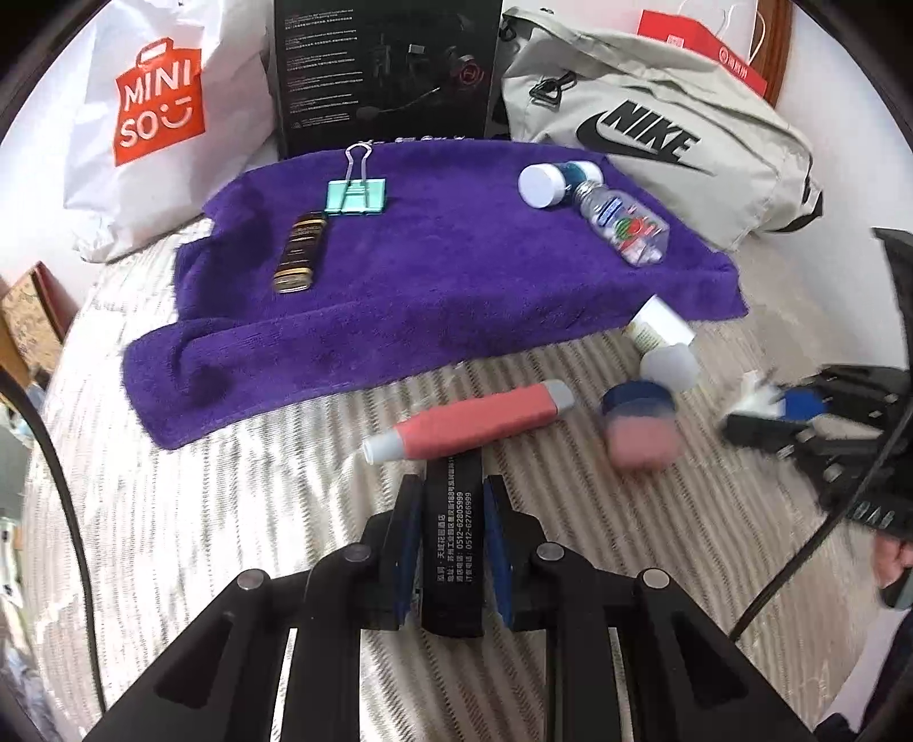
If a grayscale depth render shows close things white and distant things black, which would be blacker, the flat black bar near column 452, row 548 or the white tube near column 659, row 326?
the white tube
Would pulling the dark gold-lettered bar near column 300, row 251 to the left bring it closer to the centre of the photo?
no
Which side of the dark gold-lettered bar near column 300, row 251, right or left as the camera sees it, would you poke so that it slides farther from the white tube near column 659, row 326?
right
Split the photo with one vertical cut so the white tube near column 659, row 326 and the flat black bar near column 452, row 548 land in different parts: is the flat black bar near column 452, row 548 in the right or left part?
left
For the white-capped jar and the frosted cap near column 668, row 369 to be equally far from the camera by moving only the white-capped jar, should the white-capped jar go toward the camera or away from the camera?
toward the camera
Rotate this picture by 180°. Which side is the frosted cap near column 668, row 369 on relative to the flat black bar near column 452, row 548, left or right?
left
